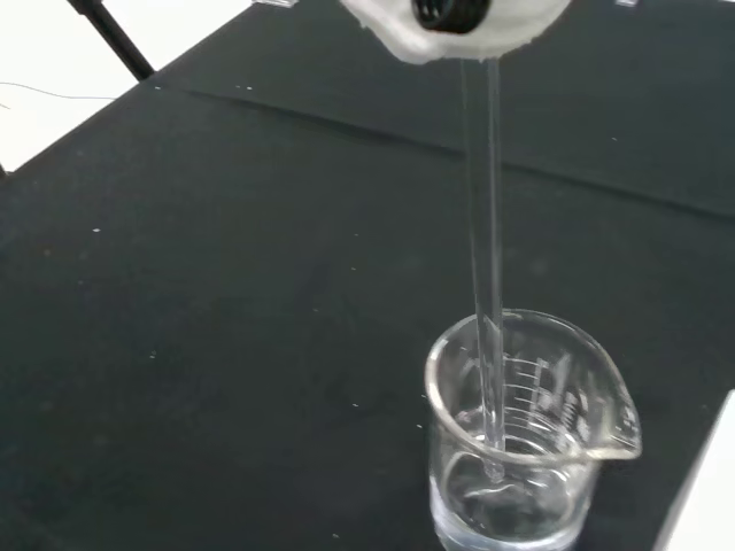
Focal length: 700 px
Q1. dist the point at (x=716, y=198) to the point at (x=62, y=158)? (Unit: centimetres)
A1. About 47.2 centimetres apart.

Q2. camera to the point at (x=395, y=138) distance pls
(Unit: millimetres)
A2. About 540 millimetres.

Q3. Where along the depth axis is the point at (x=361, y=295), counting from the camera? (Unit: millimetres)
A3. Estimated at 423 millimetres.

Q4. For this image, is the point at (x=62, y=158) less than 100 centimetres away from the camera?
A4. yes

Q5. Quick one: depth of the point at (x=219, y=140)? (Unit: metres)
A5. I'd estimate 0.548 metres.

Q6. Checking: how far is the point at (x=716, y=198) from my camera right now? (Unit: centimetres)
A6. 47.4 centimetres, roughly.

